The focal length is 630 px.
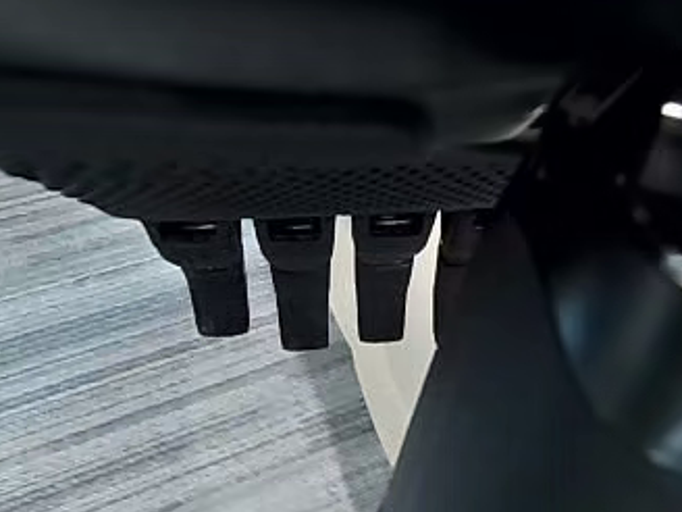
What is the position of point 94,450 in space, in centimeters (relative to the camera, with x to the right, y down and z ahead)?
(-25.5, 20.2, 65.4)

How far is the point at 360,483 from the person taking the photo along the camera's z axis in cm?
64.8

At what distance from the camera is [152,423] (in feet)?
2.197

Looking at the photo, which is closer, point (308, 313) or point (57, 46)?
point (57, 46)

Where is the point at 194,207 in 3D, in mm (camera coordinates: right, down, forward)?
(-19, -6, 84)

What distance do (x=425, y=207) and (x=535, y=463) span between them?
0.038 metres

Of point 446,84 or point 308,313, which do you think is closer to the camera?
point 446,84

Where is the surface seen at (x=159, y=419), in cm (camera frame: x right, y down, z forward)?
(-19.4, 17.5, 67.2)

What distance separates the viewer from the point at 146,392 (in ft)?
2.253

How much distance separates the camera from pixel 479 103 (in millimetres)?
59

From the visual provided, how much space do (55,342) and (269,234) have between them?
67.5 cm

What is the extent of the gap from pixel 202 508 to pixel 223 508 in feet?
0.068

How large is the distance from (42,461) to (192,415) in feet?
0.502

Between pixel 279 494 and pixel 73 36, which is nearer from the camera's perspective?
pixel 73 36

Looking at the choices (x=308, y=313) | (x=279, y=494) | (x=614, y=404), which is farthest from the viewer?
(x=279, y=494)

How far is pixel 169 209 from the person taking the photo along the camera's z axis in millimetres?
84

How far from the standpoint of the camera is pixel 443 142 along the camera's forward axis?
64 mm

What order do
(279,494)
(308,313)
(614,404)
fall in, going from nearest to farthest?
1. (614,404)
2. (308,313)
3. (279,494)

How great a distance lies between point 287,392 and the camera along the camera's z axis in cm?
69.4

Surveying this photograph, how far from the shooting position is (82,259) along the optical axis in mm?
763

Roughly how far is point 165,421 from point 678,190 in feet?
2.228

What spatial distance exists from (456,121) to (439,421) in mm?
32

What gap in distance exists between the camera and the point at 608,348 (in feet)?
0.171
